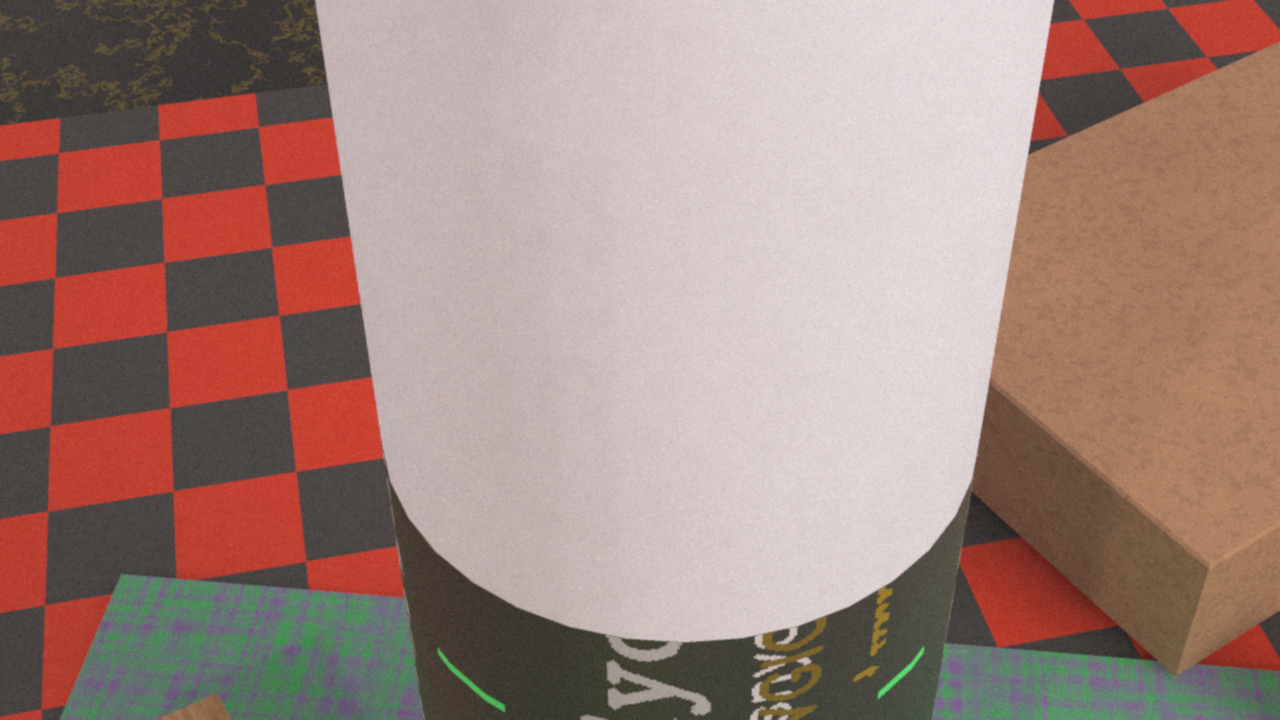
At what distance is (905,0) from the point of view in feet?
0.605

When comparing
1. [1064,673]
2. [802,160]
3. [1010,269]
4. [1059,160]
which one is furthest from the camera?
[1059,160]

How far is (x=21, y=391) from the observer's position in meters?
0.500

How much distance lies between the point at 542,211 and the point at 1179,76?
0.467m

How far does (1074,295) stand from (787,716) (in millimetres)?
239

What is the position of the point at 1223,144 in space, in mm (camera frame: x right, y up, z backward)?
(165, 61, -508)

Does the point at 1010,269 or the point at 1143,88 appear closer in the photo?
the point at 1010,269

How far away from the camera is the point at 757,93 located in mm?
181

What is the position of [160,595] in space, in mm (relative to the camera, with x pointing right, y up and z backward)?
(-118, -58, -442)

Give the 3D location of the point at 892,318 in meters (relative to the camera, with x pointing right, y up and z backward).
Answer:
(0.029, 0.005, -0.206)

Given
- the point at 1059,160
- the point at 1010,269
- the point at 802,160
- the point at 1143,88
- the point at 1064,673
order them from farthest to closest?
1. the point at 1143,88
2. the point at 1059,160
3. the point at 1010,269
4. the point at 1064,673
5. the point at 802,160

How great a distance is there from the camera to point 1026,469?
1.441 feet

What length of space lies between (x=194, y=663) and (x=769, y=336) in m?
0.267

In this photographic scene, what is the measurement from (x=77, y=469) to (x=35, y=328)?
6.2 cm

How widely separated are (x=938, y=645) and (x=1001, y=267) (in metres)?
0.075

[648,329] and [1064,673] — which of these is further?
[1064,673]

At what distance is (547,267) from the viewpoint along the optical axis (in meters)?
0.195

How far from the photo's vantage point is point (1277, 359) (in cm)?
44.2

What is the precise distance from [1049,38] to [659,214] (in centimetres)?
47.0

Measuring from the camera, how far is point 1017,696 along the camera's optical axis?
418mm

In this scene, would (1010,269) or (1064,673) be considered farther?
(1010,269)

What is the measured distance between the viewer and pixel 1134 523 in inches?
16.17

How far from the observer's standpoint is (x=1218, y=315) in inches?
17.90
